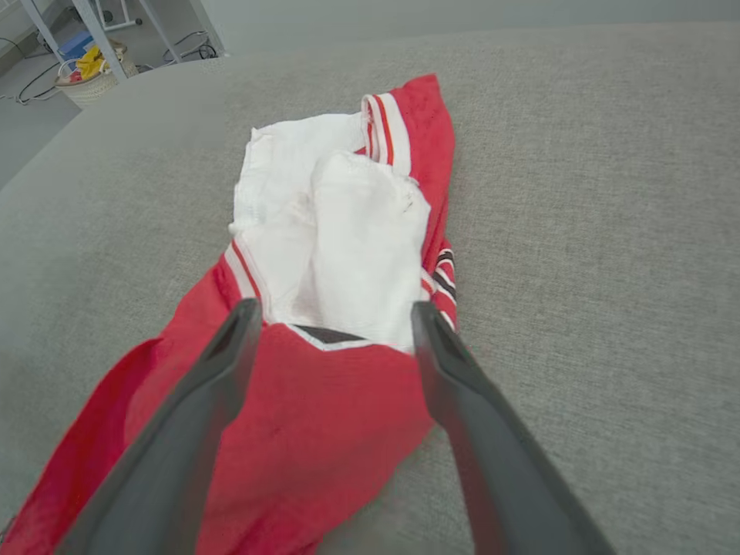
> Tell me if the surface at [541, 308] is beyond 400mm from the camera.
no
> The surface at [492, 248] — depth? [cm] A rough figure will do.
~21cm
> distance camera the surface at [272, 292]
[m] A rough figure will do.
~0.19m
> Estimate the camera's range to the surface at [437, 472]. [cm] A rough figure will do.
~16cm
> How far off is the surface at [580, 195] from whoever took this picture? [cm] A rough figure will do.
~21cm
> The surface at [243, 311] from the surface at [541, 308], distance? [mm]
~143mm
